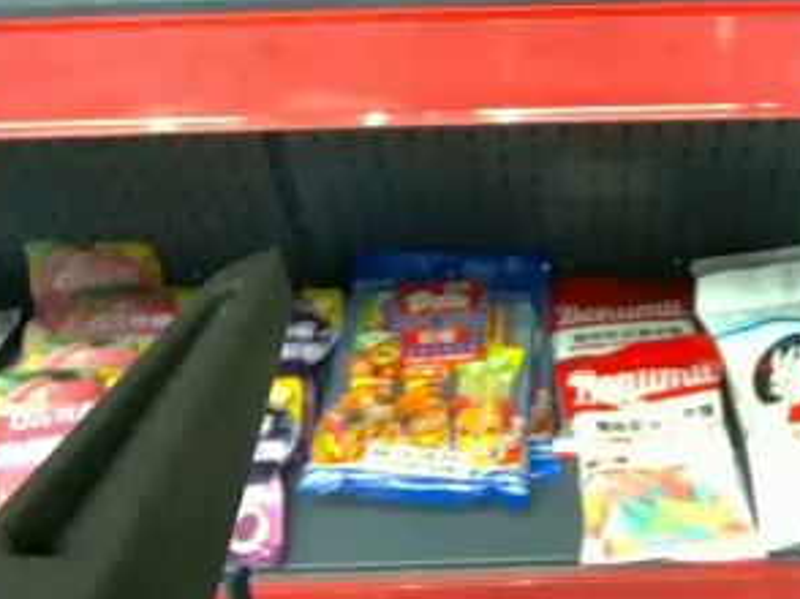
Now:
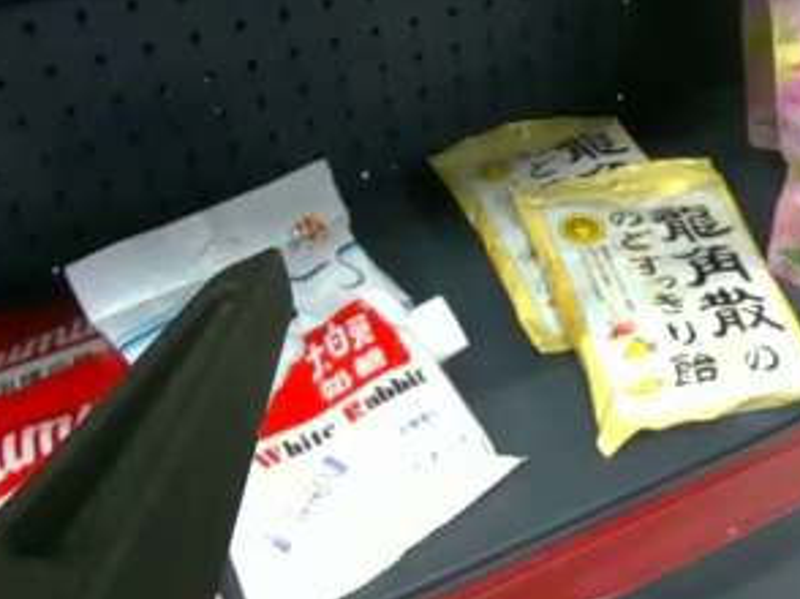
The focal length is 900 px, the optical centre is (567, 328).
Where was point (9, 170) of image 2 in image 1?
[662, 198]
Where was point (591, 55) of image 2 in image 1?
out of view
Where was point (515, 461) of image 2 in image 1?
out of view
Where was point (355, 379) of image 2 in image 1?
out of view
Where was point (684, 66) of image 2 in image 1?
out of view
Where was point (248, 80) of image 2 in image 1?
out of view
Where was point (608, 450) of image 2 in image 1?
out of view
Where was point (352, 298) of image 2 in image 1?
out of view
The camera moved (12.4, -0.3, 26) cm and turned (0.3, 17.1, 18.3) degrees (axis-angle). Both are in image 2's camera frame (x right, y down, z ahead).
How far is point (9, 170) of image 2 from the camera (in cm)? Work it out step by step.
Match in image 1: (662, 198)
Lens distortion: small
Corrected for the turn = (662, 198) rotated by (-0.3, -17.1, -18.3) degrees = (349, 220)
Shift in x = 349 - 9 = 340 px
Pixels from centre = 349 - 567 = -218 px
Depth = (focal length · move right - pixels from centre · move ahead) / shift = (900 · 12.4 - (-218) · 26) / 340 = (11160 - (-5668)) / 340 = 16828 / 340 = 49.5 cm
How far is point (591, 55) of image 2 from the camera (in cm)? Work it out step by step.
Match in image 1: out of view, so can't triangulate
Estimated depth ≈ 61.4 cm
